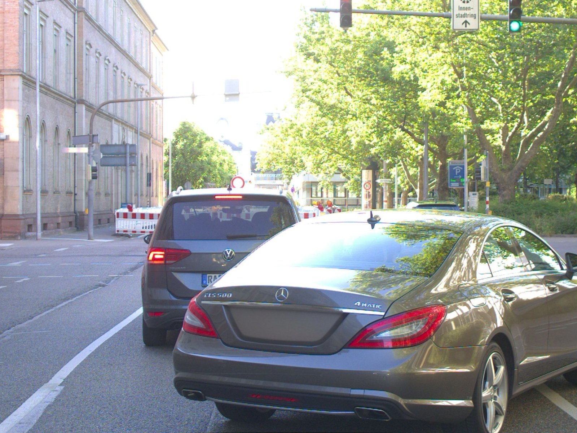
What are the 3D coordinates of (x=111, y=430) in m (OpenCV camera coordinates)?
(-1.17, 1.40, 8.16)

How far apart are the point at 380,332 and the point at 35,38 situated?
137 feet

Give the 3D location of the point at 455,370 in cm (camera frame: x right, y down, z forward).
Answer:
(92, 84, 681)

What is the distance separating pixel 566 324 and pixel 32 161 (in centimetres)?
3759

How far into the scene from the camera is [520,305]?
779 cm

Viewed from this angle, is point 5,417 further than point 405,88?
No

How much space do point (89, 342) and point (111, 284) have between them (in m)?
9.25

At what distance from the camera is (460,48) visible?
1857 inches

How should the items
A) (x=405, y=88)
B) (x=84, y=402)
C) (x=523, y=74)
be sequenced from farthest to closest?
(x=405, y=88), (x=523, y=74), (x=84, y=402)

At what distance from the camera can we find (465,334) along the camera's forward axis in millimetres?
6957

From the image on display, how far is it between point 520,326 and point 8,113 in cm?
3855

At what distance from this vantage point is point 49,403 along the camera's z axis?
30.5 ft

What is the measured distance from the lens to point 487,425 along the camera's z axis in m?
7.49

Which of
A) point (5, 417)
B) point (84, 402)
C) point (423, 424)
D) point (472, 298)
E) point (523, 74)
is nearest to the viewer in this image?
point (423, 424)

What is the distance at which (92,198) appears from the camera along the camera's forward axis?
5674 cm

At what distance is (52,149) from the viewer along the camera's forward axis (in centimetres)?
4968

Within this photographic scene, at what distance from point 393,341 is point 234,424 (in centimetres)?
173

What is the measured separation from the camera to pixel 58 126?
164ft

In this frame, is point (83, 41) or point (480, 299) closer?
point (480, 299)

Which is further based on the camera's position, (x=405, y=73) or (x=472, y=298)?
(x=405, y=73)

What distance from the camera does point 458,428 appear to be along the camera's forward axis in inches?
280

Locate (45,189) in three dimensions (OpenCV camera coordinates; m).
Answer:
(-9.24, -1.02, 46.91)

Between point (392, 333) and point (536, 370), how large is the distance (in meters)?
1.56
